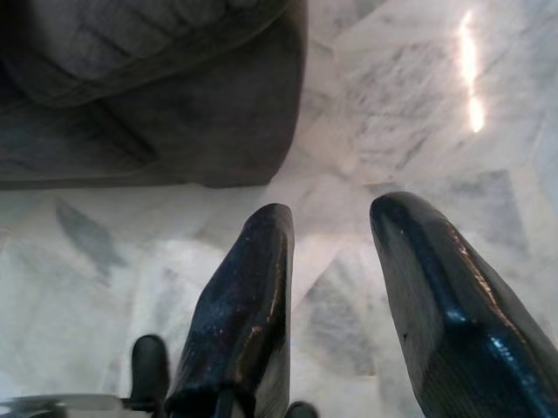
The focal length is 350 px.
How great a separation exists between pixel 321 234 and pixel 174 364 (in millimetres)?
380

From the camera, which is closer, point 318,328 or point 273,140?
point 273,140

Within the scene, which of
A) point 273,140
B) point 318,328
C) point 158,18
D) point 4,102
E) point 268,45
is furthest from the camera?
point 318,328

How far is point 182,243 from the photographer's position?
0.736 m

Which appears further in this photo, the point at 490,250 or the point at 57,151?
the point at 490,250

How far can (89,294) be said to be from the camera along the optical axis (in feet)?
2.376

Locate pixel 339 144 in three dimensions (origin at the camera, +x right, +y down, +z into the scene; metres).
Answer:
(0.128, -0.133, 0.768)

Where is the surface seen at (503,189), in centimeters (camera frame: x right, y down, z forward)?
(45.5, -3.3, 72.0)

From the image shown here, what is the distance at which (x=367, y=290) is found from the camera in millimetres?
686

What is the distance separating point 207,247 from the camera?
0.730 metres

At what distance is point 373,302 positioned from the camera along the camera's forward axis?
68.0cm

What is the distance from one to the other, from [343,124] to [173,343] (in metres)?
0.573

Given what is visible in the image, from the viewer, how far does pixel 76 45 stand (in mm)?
231

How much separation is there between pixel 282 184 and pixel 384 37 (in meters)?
0.438

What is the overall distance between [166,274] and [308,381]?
0.345 metres

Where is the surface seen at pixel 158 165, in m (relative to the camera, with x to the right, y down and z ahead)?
(-0.181, -0.060, 0.521)

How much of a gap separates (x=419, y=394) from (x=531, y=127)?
0.875 m

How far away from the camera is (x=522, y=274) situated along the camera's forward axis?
67.8cm

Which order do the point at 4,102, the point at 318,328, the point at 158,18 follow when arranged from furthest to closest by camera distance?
the point at 318,328 > the point at 4,102 > the point at 158,18

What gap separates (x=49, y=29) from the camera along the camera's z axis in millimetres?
227

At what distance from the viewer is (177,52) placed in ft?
0.773

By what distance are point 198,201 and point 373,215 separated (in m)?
0.693
